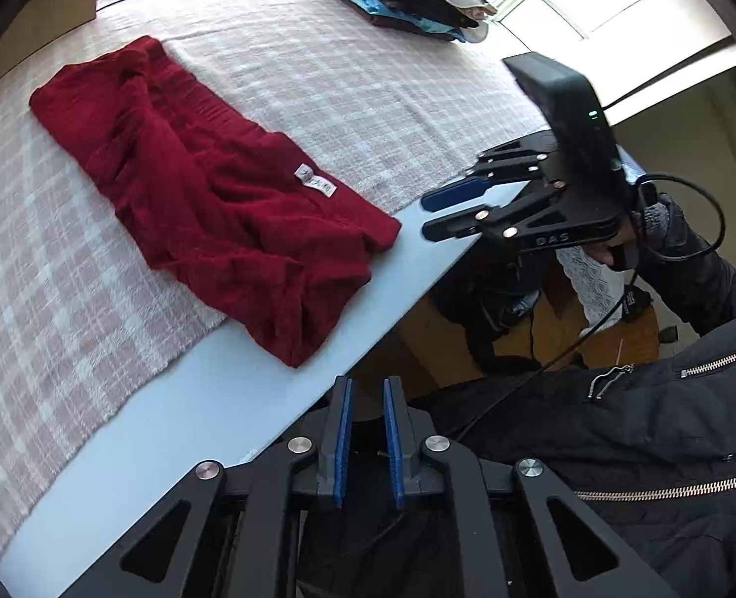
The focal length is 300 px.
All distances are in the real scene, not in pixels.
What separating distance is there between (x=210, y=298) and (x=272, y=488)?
0.12 m

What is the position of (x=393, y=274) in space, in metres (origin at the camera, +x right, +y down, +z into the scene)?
(0.018, -0.017, 0.215)

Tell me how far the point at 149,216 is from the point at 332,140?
0.15 meters

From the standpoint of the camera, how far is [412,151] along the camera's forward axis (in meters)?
0.26

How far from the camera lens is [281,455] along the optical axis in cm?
6.9

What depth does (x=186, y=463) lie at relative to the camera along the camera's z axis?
0.13m

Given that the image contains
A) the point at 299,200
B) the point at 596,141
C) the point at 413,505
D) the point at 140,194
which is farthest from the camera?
the point at 299,200

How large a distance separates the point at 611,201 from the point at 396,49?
0.35 meters

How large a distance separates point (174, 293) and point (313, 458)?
0.13 metres

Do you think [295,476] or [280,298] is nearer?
[295,476]

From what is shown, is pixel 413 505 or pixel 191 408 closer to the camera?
pixel 413 505

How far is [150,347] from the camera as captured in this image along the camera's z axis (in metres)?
0.14

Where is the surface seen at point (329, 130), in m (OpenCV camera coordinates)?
(-0.031, -0.136, 0.219)

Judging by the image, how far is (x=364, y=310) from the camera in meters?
0.20

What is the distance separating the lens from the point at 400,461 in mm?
68

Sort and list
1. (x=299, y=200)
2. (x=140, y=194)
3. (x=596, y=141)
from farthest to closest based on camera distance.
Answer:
1. (x=299, y=200)
2. (x=140, y=194)
3. (x=596, y=141)

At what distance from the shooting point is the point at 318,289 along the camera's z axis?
168mm

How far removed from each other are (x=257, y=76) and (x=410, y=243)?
7.89 inches

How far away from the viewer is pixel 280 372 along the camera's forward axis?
0.17 meters

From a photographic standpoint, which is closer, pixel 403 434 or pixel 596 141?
pixel 403 434

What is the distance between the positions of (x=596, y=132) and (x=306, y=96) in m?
0.22

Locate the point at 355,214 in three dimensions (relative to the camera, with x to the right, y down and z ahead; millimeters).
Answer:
(-8, -55, 194)

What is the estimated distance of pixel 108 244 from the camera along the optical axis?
135 mm
